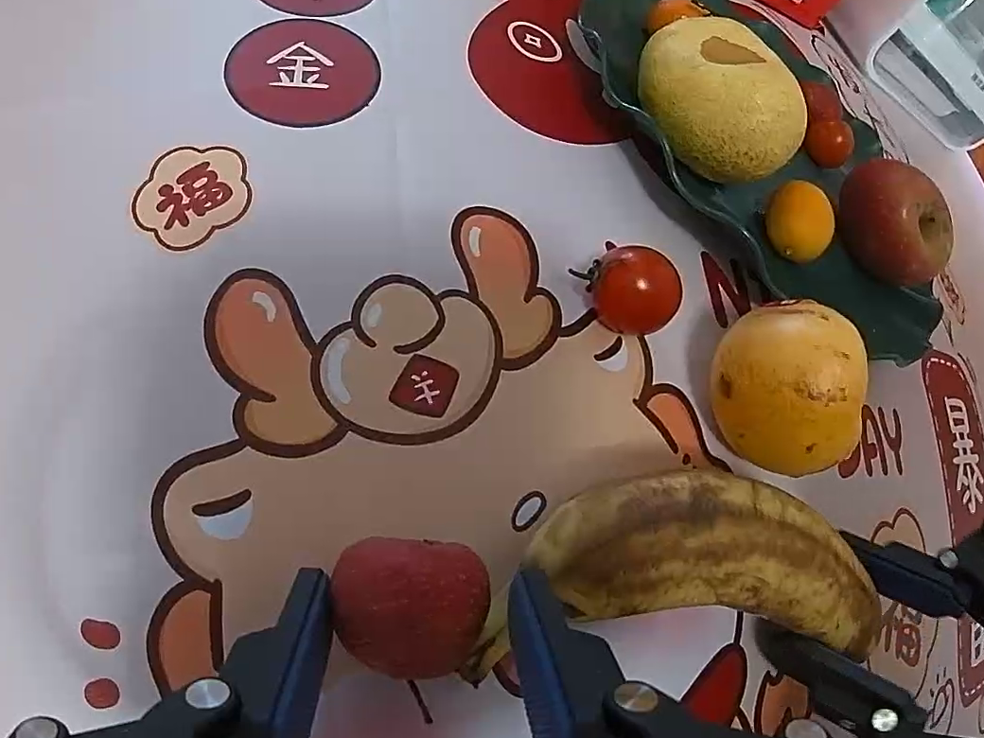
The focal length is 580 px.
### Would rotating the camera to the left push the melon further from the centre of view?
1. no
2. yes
2. yes

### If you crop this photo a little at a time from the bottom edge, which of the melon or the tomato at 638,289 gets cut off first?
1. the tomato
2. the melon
1. the tomato

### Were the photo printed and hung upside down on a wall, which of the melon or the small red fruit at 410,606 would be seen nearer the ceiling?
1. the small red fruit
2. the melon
1. the small red fruit

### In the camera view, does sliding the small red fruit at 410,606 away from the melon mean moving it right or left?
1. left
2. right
1. left

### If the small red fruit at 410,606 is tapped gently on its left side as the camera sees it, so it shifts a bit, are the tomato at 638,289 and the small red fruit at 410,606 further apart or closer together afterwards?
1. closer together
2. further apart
1. closer together

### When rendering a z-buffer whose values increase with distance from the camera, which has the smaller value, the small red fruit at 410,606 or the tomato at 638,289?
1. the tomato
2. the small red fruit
2. the small red fruit

